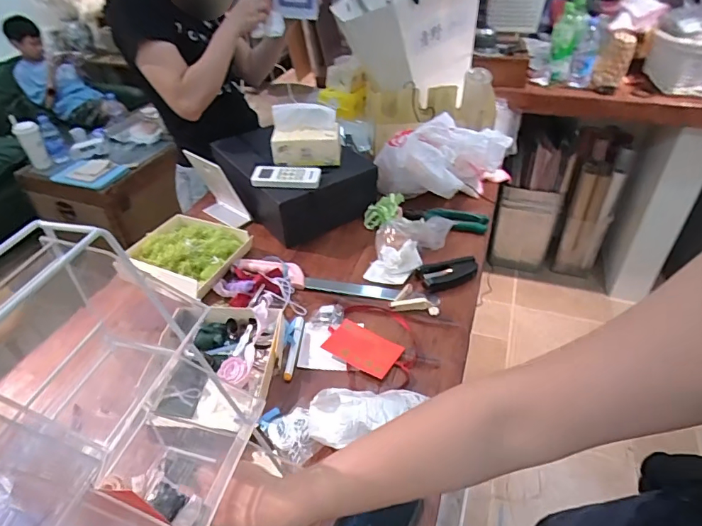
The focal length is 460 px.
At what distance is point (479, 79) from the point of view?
106.3cm

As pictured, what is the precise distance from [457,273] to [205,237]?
0.51 metres

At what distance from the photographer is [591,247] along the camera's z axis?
199.4cm

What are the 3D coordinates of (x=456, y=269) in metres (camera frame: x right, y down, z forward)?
(0.197, 0.011, 0.858)

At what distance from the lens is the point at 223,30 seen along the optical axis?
106.2 cm

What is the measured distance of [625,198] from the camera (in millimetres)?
1847

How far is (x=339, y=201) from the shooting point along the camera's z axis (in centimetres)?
96.4

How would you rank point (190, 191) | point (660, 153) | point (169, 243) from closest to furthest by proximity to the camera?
point (169, 243)
point (190, 191)
point (660, 153)

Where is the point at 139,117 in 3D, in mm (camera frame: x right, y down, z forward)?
(-1064, -732, 2306)

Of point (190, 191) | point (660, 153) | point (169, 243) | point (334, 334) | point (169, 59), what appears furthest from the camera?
point (660, 153)

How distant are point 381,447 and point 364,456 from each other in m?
0.02

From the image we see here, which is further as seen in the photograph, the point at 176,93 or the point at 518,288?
the point at 518,288

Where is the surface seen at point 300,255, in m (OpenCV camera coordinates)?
(-0.106, -0.016, 0.956)

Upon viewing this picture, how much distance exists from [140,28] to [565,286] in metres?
1.89

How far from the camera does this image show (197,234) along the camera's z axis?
3.093ft

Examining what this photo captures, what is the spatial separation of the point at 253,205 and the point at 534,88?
1032mm

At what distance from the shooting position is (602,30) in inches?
53.77

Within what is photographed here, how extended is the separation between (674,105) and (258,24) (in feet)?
3.95

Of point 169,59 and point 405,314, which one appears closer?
point 405,314

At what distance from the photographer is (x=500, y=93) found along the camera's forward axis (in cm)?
144.7

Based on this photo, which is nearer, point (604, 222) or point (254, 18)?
point (254, 18)

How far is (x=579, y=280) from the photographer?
2.09 metres

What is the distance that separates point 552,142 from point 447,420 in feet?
5.32
